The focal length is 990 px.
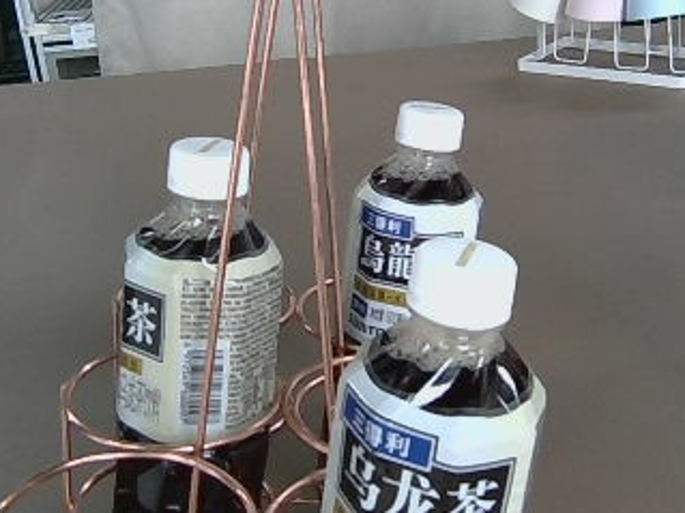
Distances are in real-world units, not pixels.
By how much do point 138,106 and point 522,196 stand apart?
59.2 cm

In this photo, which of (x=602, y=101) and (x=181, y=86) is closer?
(x=602, y=101)

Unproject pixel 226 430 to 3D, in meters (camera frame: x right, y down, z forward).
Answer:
(-0.044, 0.066, 0.386)

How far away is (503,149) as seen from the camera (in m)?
1.03

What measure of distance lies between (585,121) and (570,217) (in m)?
0.26

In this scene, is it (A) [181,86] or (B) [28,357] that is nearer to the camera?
(B) [28,357]

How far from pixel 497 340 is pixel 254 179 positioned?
71.8 centimetres

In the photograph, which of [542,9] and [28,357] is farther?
[542,9]

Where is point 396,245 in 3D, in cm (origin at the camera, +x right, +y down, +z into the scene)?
(2.7, -0.5, 49.0)

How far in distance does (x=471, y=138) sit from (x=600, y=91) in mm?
214

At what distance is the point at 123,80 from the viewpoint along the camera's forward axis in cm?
142.8

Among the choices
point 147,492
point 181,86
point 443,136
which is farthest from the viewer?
point 181,86

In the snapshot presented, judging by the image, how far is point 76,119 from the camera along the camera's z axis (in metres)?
1.27

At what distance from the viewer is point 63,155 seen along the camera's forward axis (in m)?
1.13

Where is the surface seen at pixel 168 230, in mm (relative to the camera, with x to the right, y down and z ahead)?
(-67, -10, 386)

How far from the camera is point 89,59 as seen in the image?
83.48 inches

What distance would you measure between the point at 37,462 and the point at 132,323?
262 millimetres

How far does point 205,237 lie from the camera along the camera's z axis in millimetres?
384

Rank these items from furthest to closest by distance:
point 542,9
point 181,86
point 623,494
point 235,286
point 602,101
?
point 181,86
point 542,9
point 602,101
point 623,494
point 235,286

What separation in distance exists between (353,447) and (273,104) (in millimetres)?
961

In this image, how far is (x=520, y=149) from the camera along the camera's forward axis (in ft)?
3.35

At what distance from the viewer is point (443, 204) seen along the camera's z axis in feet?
1.57

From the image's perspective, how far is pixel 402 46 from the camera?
6.677 feet
